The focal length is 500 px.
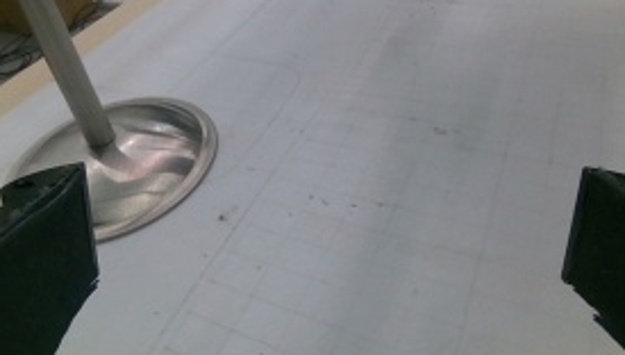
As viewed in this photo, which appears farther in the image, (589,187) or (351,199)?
(351,199)

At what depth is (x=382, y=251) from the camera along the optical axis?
25.6 cm

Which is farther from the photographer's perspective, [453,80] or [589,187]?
[453,80]

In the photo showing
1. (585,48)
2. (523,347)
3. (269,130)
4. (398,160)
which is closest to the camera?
(523,347)

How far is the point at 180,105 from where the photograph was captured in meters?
0.367

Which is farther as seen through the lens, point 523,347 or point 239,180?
point 239,180

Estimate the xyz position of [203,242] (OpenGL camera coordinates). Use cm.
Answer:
(-6.1, -3.6, -27.2)

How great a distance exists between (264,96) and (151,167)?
103 mm

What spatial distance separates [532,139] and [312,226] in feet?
0.478

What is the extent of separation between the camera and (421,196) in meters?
0.281

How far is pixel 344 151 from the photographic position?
316 mm

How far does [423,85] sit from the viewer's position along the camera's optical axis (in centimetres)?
36.0

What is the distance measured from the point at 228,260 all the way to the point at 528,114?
0.689 ft

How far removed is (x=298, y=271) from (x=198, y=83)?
0.210 meters

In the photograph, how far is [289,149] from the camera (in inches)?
12.73

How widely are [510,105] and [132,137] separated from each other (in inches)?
10.13

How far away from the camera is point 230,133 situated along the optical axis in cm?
34.3

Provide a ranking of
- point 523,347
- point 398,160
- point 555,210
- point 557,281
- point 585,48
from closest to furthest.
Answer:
point 523,347
point 557,281
point 555,210
point 398,160
point 585,48

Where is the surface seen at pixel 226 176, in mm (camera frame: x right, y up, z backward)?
(-55, 1, -310)

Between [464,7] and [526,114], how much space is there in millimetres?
161

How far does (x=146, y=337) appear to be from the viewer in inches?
9.17

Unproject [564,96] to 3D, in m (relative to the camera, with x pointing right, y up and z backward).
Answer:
(0.166, 0.054, -0.333)

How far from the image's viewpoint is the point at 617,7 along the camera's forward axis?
410 millimetres
